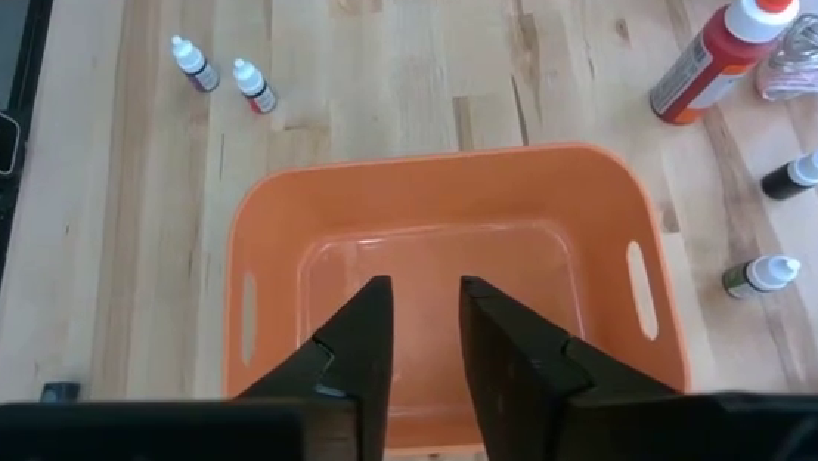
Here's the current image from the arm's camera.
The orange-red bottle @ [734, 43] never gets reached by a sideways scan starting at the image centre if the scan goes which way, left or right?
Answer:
left
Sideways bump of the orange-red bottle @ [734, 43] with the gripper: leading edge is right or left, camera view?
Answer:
right
